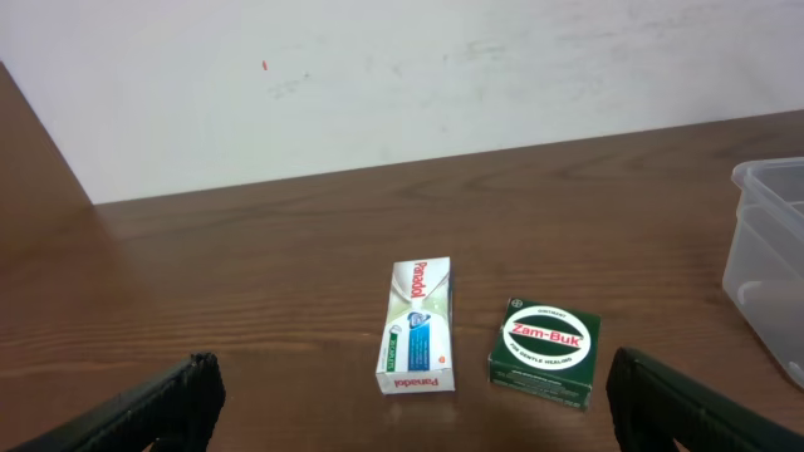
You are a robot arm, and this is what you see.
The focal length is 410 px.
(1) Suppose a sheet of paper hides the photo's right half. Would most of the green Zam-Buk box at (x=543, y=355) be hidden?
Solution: yes
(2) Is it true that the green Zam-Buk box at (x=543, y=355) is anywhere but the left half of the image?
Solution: yes
